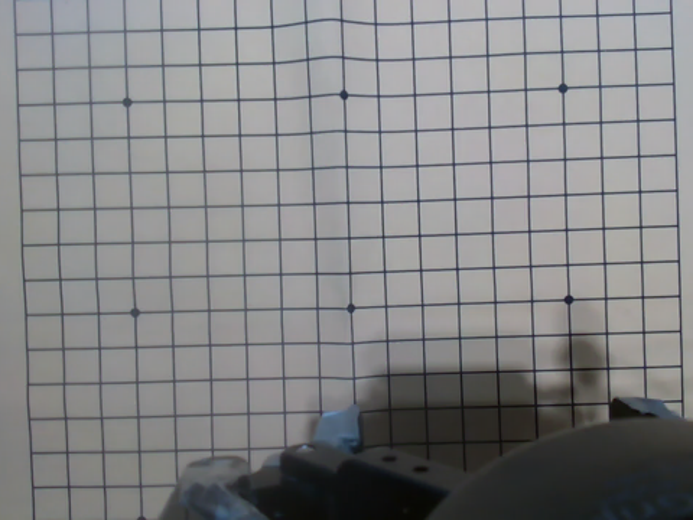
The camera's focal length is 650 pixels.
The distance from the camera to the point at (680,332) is 41.2cm.
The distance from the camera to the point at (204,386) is 42.9cm.
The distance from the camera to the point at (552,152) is 41.4cm.
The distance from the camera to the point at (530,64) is 41.4cm.
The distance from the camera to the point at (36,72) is 43.0cm.
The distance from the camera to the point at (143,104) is 42.7cm.
